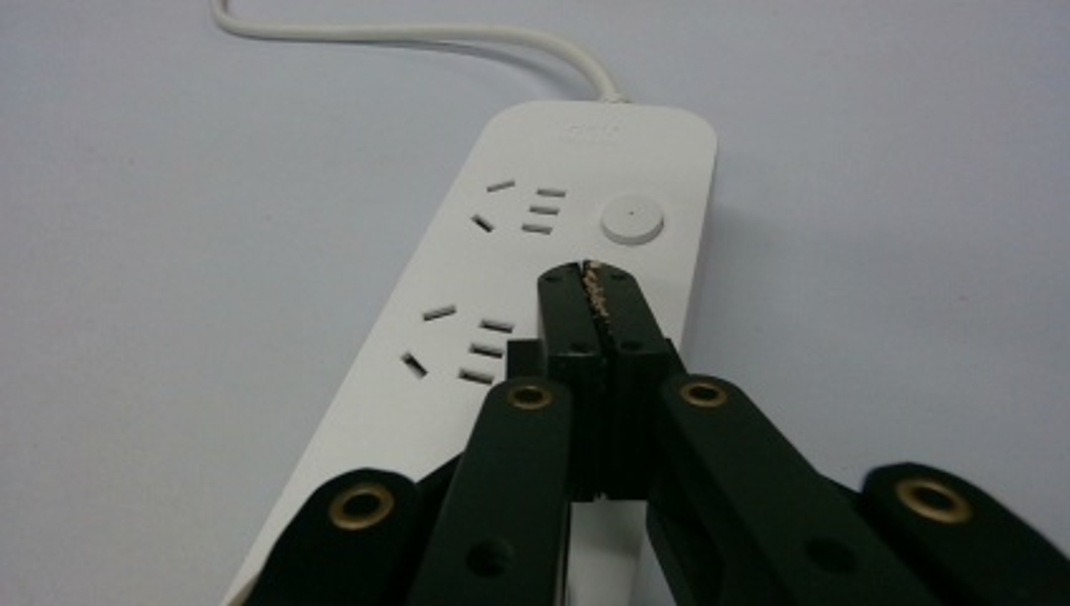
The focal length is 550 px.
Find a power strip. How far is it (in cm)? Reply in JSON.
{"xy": [581, 185], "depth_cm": 14.1}
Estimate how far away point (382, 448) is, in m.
0.11
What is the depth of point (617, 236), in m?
0.13
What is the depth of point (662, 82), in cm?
21.5
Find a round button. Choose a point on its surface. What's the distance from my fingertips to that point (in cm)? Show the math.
Where the fingertips would meet: pixel (577, 334), depth ≈ 11.2 cm
Round button: pixel (634, 218), depth ≈ 12.8 cm
Forward = object depth - fingertip depth = 12.8 - 11.2 = 1.6 cm
Right of the fingertips ≈ 1.5 cm
Down from the fingertips ≈ -2.6 cm
Total distance = √(forward² + right² + down²) = √(1.6² + 1.5² + (-2.6)²) = 3.4 cm
